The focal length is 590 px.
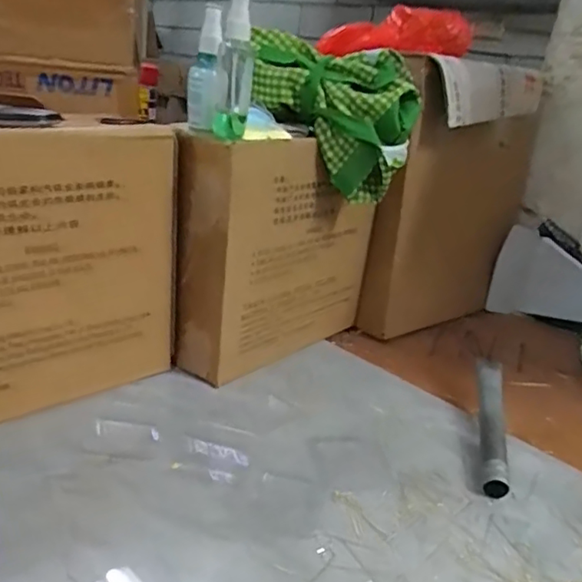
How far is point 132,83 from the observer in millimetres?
766

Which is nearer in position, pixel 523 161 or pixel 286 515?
pixel 286 515

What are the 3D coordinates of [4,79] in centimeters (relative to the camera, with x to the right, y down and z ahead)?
(-35.2, -25.9, 72.6)

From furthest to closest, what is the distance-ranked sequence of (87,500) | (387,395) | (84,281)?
(387,395)
(84,281)
(87,500)

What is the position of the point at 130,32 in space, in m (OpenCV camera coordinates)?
(-0.203, -0.326, 0.748)

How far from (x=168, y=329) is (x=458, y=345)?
0.41m

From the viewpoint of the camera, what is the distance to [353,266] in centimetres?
82.3

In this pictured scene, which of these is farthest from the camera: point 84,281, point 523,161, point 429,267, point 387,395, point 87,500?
point 523,161

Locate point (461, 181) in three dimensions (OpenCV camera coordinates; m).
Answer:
(0.254, -0.164, 0.885)

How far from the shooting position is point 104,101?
758 mm

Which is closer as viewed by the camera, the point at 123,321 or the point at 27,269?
the point at 27,269

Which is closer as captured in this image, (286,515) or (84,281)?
(286,515)

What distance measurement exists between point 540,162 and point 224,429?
741 millimetres

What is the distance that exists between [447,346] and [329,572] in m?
0.46

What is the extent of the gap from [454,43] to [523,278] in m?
0.41

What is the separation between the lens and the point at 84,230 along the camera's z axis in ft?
1.86

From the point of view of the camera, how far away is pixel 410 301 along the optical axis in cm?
87.9

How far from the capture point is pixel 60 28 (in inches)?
28.34

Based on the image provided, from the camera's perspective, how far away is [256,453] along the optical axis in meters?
0.57

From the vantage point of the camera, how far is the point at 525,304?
1.00 metres

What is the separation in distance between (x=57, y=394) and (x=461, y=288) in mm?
633

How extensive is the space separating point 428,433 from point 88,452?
0.34m

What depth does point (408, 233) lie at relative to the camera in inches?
32.75
